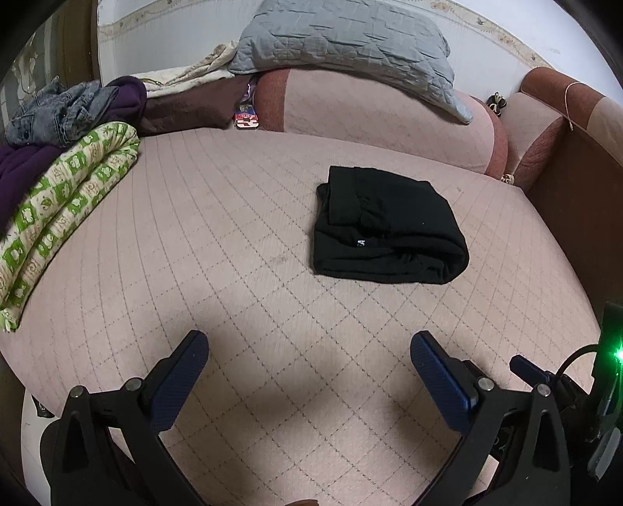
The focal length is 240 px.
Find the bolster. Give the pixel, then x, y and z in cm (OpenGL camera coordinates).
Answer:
[374,113], at (16.8, 38.5, -51.9)

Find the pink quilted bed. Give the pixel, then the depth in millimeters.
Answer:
[241, 273], 258 millimeters

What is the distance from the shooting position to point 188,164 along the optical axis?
0.411m

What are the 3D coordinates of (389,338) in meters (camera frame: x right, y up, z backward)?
(0.080, -0.077, -0.221)

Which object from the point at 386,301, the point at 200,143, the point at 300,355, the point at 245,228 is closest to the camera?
the point at 300,355

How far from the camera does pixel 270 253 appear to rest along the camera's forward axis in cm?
28.1

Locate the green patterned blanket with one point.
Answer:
(66, 202)

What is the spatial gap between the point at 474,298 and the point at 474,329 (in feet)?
0.166

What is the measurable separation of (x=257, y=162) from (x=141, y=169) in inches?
10.61

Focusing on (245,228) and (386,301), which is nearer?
(386,301)

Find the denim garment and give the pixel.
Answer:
[58,113]

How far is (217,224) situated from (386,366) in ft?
0.880

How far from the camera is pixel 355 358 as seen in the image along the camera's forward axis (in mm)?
205

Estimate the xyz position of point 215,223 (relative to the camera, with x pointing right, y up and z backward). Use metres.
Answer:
(-0.129, 0.052, -0.306)

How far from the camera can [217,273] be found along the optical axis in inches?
9.97

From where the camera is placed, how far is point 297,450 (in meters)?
0.148

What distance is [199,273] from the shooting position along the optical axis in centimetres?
25.1

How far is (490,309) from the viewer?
25.3cm

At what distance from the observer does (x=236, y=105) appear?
51.0 centimetres

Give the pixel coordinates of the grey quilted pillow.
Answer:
(351, 47)

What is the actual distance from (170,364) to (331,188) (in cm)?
28.1

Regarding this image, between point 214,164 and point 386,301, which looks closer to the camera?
point 386,301

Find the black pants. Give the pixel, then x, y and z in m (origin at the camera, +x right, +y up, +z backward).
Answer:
(388, 226), at (0.084, 0.038, -0.246)
